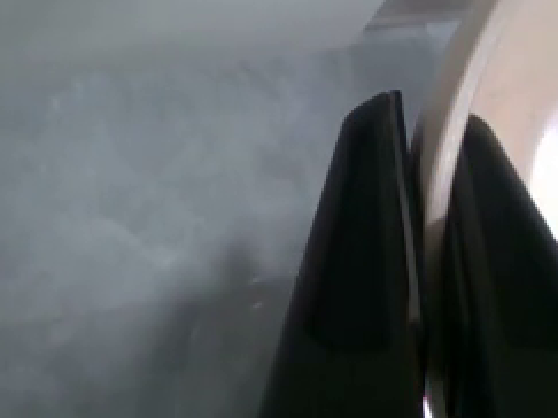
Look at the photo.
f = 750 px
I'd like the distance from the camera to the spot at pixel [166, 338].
I'd say 0.802m.
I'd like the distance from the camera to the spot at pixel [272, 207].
I'd say 0.827m.
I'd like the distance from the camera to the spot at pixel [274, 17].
I'd say 0.642m.
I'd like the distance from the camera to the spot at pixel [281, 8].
I'd say 0.621m.
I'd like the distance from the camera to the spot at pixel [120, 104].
I'd say 0.802m.
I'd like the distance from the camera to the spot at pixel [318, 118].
I'd say 0.842m.
